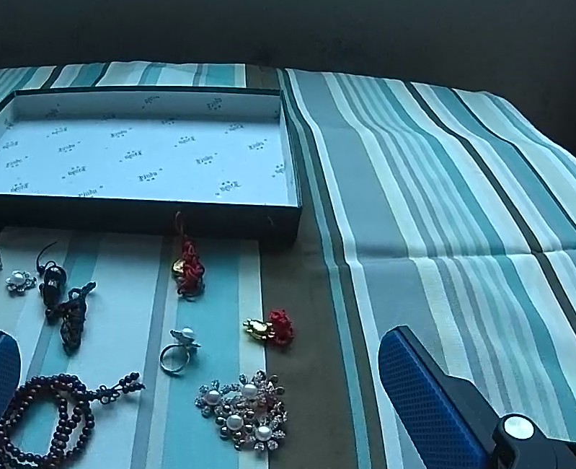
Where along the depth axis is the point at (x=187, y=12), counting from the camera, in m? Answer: 0.802 meters
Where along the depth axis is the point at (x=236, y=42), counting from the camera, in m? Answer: 0.861 meters
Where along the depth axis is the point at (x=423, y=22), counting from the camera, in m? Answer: 0.865 meters
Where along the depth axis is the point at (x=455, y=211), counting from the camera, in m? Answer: 0.408 meters
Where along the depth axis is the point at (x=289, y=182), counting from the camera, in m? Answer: 0.399 meters
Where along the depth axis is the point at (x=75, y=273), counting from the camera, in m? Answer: 0.301 meters
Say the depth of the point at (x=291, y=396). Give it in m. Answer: 0.256 meters
